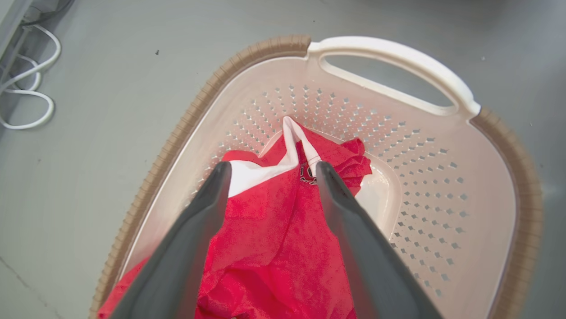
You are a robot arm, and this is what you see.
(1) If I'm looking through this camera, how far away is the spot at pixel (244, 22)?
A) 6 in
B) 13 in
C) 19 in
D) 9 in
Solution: B
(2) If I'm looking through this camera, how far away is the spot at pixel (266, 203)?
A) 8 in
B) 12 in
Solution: A
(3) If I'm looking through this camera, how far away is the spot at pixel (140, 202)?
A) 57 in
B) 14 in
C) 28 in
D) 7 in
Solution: D
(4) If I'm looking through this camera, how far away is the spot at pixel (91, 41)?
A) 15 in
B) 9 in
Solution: A
